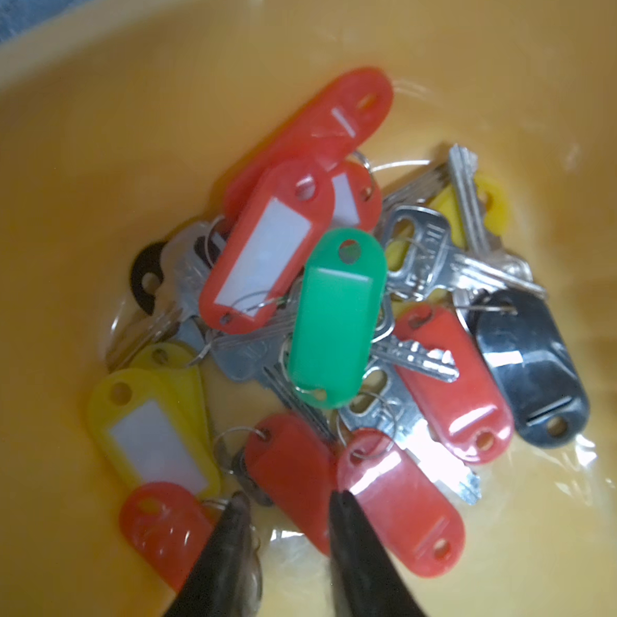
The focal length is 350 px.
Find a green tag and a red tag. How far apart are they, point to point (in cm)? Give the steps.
Green tag: pixel (334, 316), depth ≈ 9.7 cm
Red tag: pixel (288, 463), depth ≈ 10.2 cm
Gap across the image ≈ 4.2 cm
Depth gap = 10.2 - 9.7 = 0.5 cm
Distance = sqrt(gap across the image^2 + depth gap^2) = sqrt(4.2^2 + 0.5^2) = 4.2 cm
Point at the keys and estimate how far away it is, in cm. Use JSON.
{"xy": [420, 252], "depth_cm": 10.2}
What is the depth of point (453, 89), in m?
0.084
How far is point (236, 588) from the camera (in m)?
0.070
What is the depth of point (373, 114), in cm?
8.3
